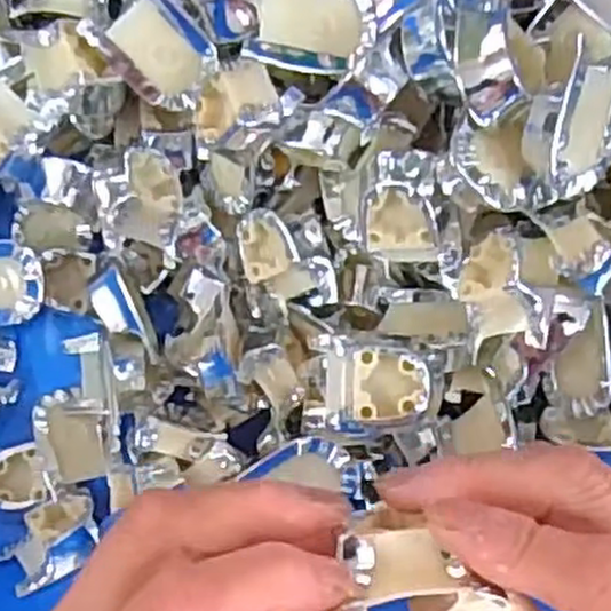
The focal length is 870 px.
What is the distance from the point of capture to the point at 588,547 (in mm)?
179

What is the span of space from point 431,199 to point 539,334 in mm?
65

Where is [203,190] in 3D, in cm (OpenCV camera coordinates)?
(-4.7, -5.3, 40.1)

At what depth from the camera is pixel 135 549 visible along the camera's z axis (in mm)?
193

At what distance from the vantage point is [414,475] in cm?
21.9

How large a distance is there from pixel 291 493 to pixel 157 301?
0.249 m

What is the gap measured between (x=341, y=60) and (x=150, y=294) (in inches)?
6.38

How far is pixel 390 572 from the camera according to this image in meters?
0.198

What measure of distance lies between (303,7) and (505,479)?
0.678ft

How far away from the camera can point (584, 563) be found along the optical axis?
0.582ft

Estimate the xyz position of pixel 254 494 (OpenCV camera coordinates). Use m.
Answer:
(-0.012, 0.044, 0.204)

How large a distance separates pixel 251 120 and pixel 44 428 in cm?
18.7

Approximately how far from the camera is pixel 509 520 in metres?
0.190

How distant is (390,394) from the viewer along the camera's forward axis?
34.7 centimetres

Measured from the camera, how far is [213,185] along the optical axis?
1.315 feet

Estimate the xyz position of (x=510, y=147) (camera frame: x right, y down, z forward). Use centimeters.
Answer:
(7.7, -6.0, 32.7)

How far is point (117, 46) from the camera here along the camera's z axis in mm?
358

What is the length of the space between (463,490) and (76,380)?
0.282 metres
